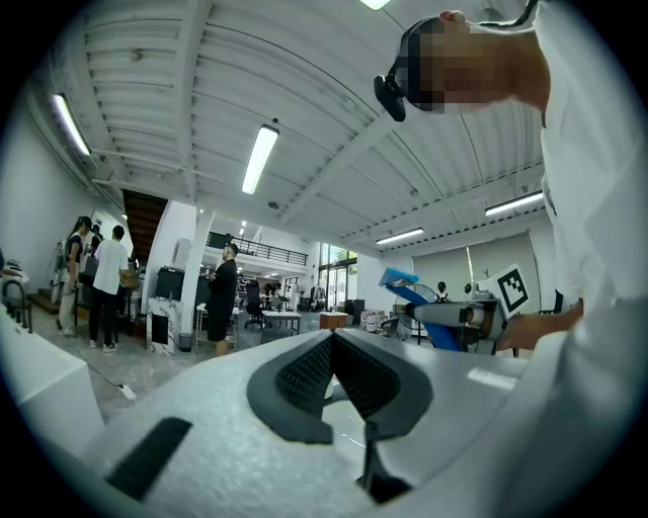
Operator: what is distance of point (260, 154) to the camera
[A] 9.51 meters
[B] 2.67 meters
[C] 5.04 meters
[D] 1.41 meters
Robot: [D] 1.41 meters
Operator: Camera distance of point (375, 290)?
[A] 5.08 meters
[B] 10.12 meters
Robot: [A] 5.08 meters
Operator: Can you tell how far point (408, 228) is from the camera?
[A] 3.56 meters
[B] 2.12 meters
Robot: [A] 3.56 meters
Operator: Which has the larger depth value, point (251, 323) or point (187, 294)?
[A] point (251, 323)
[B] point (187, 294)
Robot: [A] point (251, 323)
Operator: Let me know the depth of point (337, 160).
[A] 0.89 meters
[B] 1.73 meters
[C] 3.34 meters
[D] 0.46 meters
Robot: [B] 1.73 meters
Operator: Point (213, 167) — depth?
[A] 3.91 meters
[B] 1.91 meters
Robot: [B] 1.91 meters
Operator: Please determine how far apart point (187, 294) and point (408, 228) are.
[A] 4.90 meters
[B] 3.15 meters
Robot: [A] 4.90 meters
